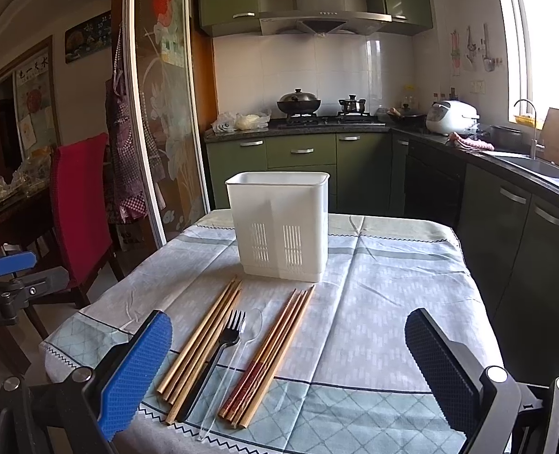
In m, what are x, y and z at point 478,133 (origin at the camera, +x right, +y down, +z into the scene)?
(1.141, -0.549, 1.301)

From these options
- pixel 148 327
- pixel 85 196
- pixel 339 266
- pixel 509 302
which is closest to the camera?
pixel 148 327

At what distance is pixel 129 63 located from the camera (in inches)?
32.38

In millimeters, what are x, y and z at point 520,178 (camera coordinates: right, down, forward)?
(781, -166, 679)

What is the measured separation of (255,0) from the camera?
156.0cm

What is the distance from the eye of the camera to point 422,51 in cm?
187.7

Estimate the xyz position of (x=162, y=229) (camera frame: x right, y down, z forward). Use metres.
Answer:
(-0.491, 0.007, 1.132)

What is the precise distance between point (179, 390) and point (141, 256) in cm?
202.9

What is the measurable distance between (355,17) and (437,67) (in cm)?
75.7

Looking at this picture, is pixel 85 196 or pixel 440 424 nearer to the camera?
pixel 440 424

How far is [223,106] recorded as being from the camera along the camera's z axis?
2.241 metres

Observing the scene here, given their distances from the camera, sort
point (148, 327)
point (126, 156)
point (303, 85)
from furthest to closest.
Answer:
point (303, 85) → point (126, 156) → point (148, 327)

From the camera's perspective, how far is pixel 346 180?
1.960 meters

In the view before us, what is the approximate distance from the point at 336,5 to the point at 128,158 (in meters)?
1.778

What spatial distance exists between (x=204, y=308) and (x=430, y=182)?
4.419 feet

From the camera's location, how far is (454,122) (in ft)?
4.383

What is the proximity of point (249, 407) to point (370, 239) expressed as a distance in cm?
39.4

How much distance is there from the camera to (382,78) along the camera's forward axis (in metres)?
2.130

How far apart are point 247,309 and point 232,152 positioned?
5.350 ft

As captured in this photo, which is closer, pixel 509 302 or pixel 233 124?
pixel 509 302

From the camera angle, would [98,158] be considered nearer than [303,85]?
Yes

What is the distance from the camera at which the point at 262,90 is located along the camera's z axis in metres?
2.190

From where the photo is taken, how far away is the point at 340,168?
6.325 ft
